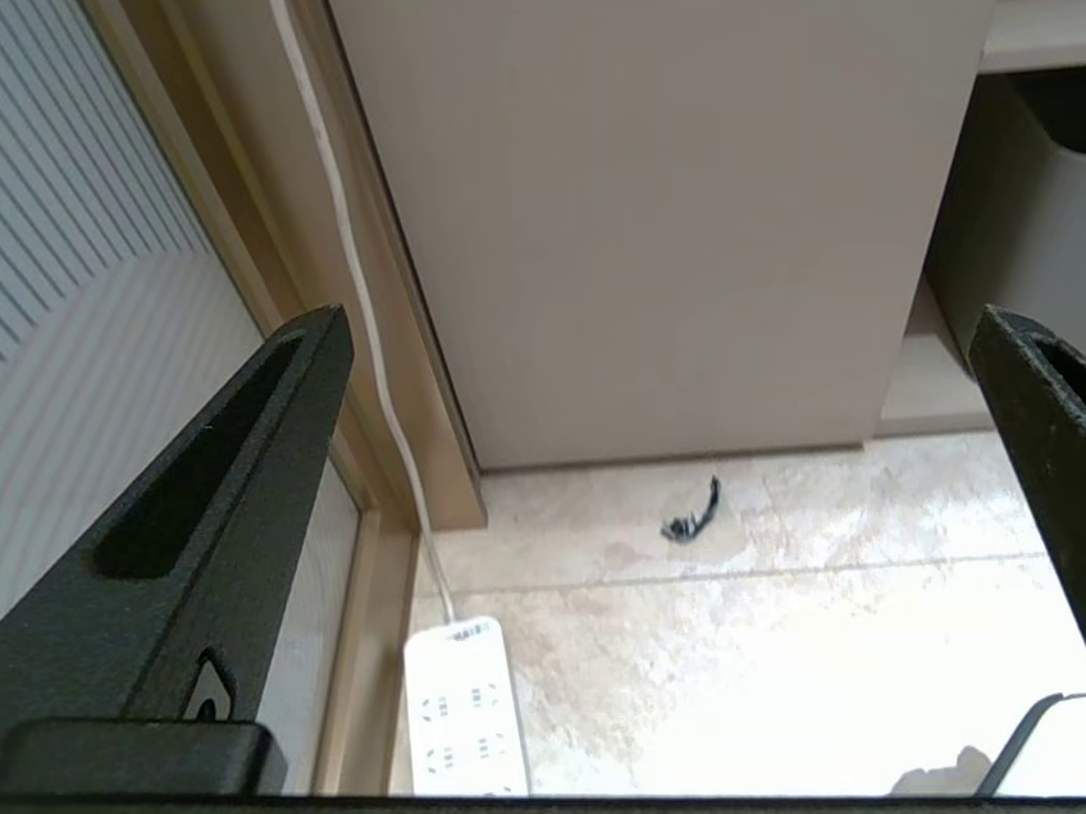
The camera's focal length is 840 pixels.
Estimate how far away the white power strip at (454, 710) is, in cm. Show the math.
True span ≈ 8.5 cm
Endpoints: (408, 715), (515, 704)
Apparent span = √((515 − 408)² + (715 − 704)²) = 108 px
Depth = focal length × true span ÷ apparent span = 840 × 8.5 ÷ 108 = 66.1 cm
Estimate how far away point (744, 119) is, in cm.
53.5
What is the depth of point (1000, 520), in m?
0.77
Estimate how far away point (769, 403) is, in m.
0.76
